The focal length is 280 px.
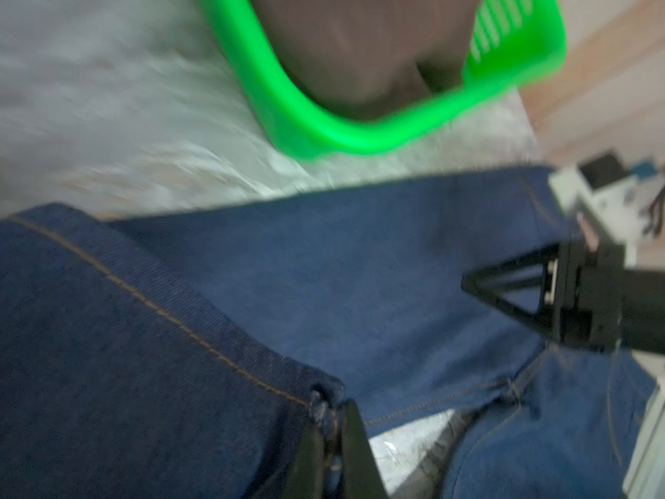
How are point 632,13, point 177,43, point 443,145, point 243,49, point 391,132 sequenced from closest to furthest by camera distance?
point 243,49 < point 391,132 < point 177,43 < point 443,145 < point 632,13

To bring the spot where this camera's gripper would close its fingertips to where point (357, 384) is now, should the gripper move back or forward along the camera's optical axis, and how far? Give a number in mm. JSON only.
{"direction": "forward", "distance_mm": 138}

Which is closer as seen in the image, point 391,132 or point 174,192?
point 391,132

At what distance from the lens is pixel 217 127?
22.5 cm

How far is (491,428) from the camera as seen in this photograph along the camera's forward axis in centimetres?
26.8

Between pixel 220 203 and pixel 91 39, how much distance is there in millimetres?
133

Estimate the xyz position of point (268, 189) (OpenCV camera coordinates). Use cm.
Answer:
(-5.3, -4.6, 23.3)

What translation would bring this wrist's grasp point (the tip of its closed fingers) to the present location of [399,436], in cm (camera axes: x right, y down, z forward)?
(6.1, 10.1, 15.0)

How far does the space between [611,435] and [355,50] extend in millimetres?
532

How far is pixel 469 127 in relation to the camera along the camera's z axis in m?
0.369

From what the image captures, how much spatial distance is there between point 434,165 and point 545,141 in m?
0.319

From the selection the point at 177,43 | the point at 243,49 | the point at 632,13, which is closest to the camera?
the point at 243,49

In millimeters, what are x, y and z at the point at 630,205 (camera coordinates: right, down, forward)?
(237, -33, 225)

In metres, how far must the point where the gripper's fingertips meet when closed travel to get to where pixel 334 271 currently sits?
0.156

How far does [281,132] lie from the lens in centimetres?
20.8

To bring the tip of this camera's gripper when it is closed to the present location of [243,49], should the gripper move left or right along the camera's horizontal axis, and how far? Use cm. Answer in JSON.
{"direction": "left", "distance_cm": 4.4}

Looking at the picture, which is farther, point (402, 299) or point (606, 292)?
point (402, 299)

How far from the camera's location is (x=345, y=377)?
0.751 feet

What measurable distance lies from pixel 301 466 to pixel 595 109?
0.605 metres

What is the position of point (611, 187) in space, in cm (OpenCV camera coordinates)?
(21.2, -4.4, 21.5)

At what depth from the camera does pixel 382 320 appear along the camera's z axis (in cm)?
25.6

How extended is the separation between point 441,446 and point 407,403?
0.061 meters

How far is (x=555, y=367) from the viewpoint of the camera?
1.050 feet

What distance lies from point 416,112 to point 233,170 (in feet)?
0.464

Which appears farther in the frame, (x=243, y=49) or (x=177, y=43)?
(x=177, y=43)

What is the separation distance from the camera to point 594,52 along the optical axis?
41.8 cm

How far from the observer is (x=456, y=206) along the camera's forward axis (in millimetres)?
330
